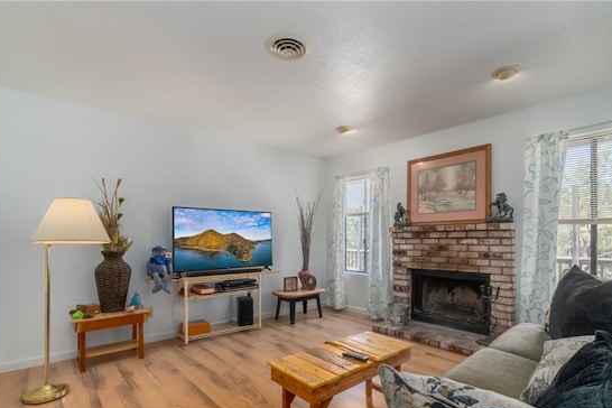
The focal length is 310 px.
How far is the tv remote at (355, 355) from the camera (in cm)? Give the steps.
Endpoints: (342, 352), (369, 359)
Real size: about 17.3 cm
Size in pixels = sqrt((369 - 342)^2 + (359 - 352)^2) = 28 px
Distance from the camera = focal length * real size / size in pixels = 310 * 17.3 / 28 = 191.5 cm
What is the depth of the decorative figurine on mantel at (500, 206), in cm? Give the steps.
Endpoints: (502, 192), (502, 221)
Real size: about 30.8 cm
Size in pixels = 221 - 192 = 29 px
Distance from the camera = focal length * real size / size in pixels = 310 * 30.8 / 29 = 329.2 cm
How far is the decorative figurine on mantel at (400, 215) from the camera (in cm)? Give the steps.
Endpoints: (400, 202), (400, 225)
Real size: about 31.5 cm
Size in pixels = 225 - 202 = 23 px
Distance from the camera = focal length * real size / size in pixels = 310 * 31.5 / 23 = 424.6 cm
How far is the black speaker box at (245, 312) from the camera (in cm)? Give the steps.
Endpoints: (245, 295), (245, 326)
Real size: about 38.2 cm
Size in pixels = 326 - 295 = 31 px
Distance from the camera = focal length * real size / size in pixels = 310 * 38.2 / 31 = 382.0 cm
